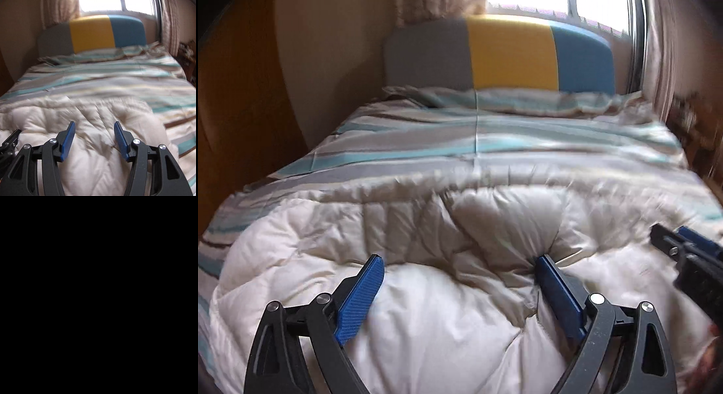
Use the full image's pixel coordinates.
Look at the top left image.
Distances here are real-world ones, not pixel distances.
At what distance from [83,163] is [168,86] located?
1.178 feet

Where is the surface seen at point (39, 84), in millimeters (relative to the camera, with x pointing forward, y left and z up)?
(435, 324, 78)

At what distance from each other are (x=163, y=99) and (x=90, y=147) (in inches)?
9.64

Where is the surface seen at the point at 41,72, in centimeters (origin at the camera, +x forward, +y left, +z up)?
(57.1, 41.5, 18.8)

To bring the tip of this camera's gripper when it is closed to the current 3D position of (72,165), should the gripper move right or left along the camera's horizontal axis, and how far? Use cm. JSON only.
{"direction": "left", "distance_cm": 2.3}

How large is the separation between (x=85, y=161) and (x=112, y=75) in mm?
297

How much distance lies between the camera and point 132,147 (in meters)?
0.069

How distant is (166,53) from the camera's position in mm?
589

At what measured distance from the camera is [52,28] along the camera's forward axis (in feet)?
2.053

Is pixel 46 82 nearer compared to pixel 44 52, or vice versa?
pixel 46 82

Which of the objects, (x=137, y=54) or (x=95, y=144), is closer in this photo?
(x=95, y=144)

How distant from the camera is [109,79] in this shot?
12.54 inches

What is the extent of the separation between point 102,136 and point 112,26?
919mm

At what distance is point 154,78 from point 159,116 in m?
0.191

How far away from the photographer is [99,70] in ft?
1.532

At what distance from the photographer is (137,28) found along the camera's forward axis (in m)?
0.689

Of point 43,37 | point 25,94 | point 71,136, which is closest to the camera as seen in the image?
point 71,136

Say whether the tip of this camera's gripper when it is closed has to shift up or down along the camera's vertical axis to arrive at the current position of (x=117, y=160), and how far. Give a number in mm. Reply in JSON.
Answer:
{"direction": "down", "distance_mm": 34}

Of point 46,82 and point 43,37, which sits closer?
point 46,82

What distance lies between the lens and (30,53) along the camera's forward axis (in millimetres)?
943

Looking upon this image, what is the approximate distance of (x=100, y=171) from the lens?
81 mm

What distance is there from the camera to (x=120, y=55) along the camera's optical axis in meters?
0.725

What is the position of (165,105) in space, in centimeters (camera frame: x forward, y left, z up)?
(21.2, -19.3, -2.0)

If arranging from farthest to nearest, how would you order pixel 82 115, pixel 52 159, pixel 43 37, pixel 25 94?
pixel 43 37
pixel 25 94
pixel 82 115
pixel 52 159

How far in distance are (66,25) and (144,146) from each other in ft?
3.197

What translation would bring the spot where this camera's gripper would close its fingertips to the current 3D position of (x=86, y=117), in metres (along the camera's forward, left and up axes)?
(0.023, 0.014, 0.008)

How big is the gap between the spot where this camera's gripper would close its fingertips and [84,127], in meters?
0.018
